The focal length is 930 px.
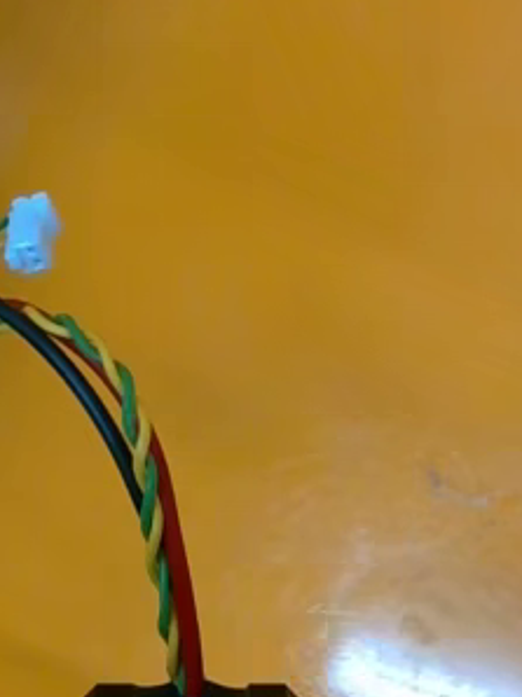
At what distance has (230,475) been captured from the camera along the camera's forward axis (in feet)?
0.752

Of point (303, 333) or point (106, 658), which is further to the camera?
point (106, 658)

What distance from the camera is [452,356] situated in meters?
0.213

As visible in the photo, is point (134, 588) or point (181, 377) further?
point (134, 588)

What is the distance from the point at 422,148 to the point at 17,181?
0.089 meters

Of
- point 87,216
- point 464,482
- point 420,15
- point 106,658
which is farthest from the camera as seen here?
point 106,658

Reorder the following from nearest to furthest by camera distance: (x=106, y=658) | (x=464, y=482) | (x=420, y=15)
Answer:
(x=420, y=15), (x=464, y=482), (x=106, y=658)

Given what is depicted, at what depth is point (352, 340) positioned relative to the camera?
213 millimetres

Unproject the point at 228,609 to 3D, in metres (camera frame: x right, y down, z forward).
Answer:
(-0.009, 0.067, 0.245)

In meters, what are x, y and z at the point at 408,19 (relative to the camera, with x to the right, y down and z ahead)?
(0.030, -0.066, 0.184)

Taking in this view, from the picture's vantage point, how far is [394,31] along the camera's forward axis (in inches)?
7.28

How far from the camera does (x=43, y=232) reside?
200 millimetres

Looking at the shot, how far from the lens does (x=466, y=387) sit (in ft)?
0.709

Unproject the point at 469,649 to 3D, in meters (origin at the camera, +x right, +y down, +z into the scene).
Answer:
(0.052, 0.076, 0.245)

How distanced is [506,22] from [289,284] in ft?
0.233

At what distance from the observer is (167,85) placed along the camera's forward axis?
0.191 metres

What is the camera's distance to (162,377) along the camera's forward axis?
219 mm

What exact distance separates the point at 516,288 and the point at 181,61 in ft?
0.288

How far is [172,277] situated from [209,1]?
61mm

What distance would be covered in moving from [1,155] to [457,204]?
0.329 feet

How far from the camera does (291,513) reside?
0.762 ft

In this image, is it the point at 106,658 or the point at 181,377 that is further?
the point at 106,658

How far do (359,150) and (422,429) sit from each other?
68 mm
